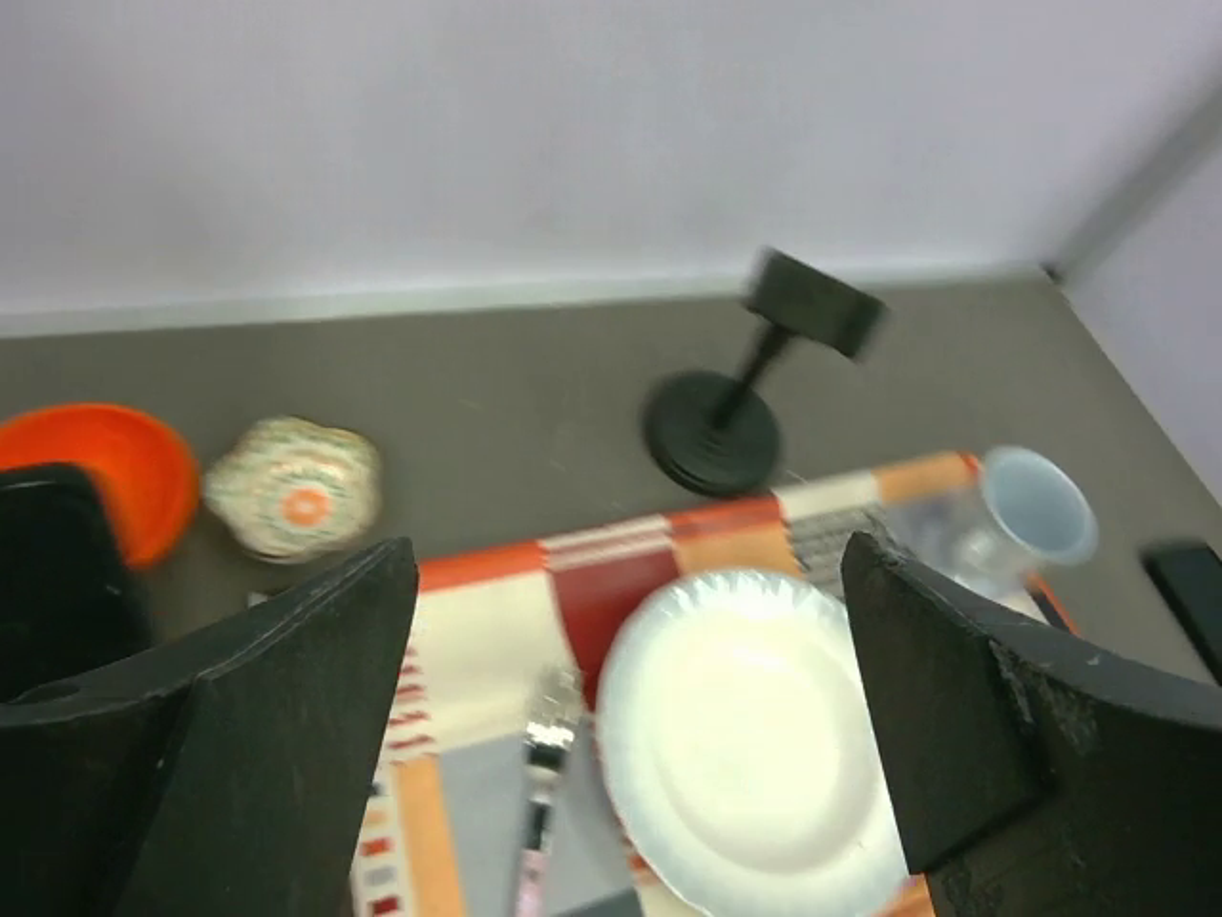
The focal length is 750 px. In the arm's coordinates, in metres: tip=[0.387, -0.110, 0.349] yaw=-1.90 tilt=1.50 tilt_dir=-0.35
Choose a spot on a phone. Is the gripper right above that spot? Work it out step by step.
Phone: pixel (54, 570)
Where the gripper would land: (482, 834)
Gap right in the picture ≈ -0.178 m
Gap up in the picture ≈ 0.053 m
Picture right, in the arm's axes = (cos(yaw), sin(yaw)) = (cos(-1.90), sin(-1.90)) = (-0.323, -0.946)
Picture up, in the arm's axes = (-sin(yaw), cos(yaw)) = (0.946, -0.323)
Move = gap right * picture right + gap up * picture up = -0.178 * (-0.323, -0.946) + 0.053 * (0.946, -0.323) = (0.108, 0.151) m
Goal = tip + move = (0.387, -0.110) + (0.108, 0.151) = (0.495, 0.041) m
Length of the move = sqrt(0.108^2 + 0.151^2) = 0.186 m
Lined up (within 0.02 m)? 0.186 >= 0.02, so no
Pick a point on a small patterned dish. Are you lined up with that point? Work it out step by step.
Small patterned dish: pixel (291, 488)
Where the gripper would land: (482, 834)
Gap right in the picture ≈ -0.140 m
Gap up in the picture ≈ 0.177 m
Picture right, in the arm's axes = (cos(yaw), sin(yaw)) = (cos(-1.90), sin(-1.90)) = (-0.323, -0.946)
Picture up, in the arm's axes = (-sin(yaw), cos(yaw)) = (0.946, -0.323)
Move = gap right * picture right + gap up * picture up = -0.140 * (-0.323, -0.946) + 0.177 * (0.946, -0.323) = (0.213, 0.075) m
Goal = tip + move = (0.387, -0.110) + (0.213, 0.075) = (0.600, -0.035) m
Length of the move = sqrt(0.213^2 + 0.075^2) = 0.226 m
Lined up (within 0.02 m)? 0.226 >= 0.02, so no
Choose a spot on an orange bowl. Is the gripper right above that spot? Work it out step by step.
Orange bowl: pixel (119, 459)
Where the gripper would land: (482, 834)
Gap right in the picture ≈ -0.233 m
Gap up in the picture ≈ 0.174 m
Picture right, in the arm's axes = (cos(yaw), sin(yaw)) = (cos(-1.90), sin(-1.90)) = (-0.323, -0.946)
Picture up, in the arm's axes = (-sin(yaw), cos(yaw)) = (0.946, -0.323)
Move = gap right * picture right + gap up * picture up = -0.233 * (-0.323, -0.946) + 0.174 * (0.946, -0.323) = (0.240, 0.164) m
Goal = tip + move = (0.387, -0.110) + (0.240, 0.164) = (0.627, 0.054) m
Length of the move = sqrt(0.240^2 + 0.164^2) = 0.291 m
Lined up (within 0.02 m)? 0.291 >= 0.02, so no
